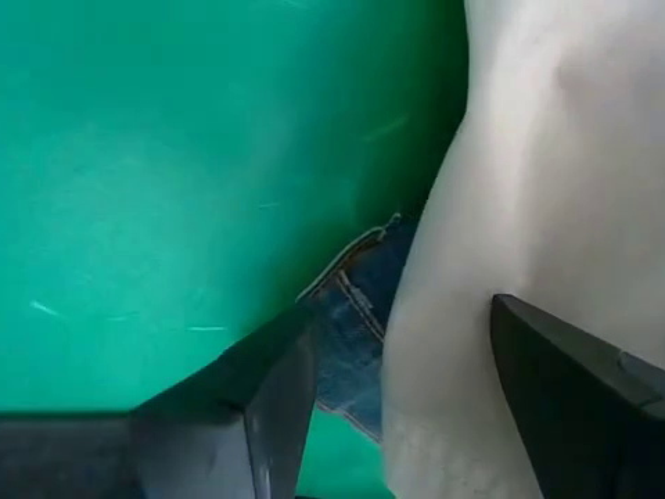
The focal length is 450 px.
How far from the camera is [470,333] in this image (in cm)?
11.4

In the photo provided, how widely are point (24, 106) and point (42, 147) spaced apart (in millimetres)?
11

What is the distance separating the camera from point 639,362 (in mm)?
67

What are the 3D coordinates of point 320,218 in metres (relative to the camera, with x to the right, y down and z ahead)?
(-0.004, -0.011, 0.158)

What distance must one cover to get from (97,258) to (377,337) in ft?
0.314

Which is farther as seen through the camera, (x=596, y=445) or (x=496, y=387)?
(x=496, y=387)

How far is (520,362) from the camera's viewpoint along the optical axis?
0.087 m

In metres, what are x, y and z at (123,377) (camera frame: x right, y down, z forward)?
(-0.080, 0.049, 0.177)

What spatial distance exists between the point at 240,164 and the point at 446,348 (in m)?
0.082

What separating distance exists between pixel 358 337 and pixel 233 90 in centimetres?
9.1

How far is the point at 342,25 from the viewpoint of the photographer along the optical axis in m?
0.125

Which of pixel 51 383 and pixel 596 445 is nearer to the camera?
pixel 596 445

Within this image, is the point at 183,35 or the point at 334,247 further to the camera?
the point at 334,247

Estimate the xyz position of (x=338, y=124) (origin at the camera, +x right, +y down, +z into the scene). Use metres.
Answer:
(0.002, -0.039, 0.141)

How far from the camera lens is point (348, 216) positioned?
160 millimetres

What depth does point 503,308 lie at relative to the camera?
96mm

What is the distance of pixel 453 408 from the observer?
0.390ft

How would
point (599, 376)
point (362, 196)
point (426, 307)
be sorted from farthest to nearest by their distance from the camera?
point (362, 196), point (426, 307), point (599, 376)

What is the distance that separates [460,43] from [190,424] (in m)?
0.133

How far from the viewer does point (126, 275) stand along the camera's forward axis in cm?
15.2

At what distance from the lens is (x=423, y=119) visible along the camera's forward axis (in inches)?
5.77

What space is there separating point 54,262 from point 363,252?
0.099m

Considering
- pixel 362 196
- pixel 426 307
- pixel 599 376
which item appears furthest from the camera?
pixel 362 196
